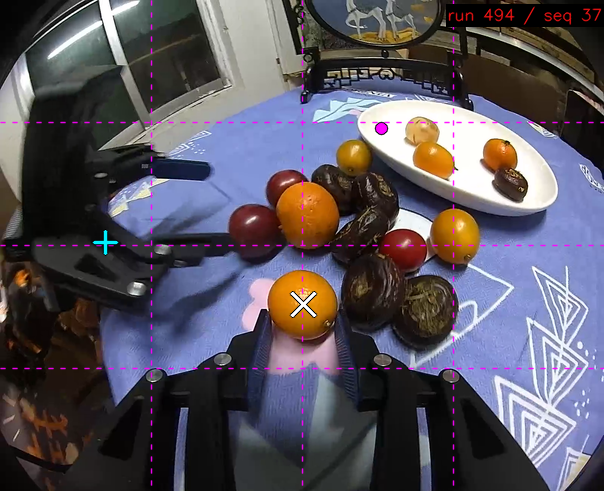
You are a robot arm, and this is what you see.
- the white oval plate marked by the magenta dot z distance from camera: 9.8in.
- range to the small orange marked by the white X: 4.2in.
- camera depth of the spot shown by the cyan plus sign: 3.4in.
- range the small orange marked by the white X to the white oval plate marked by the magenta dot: 9.9in.
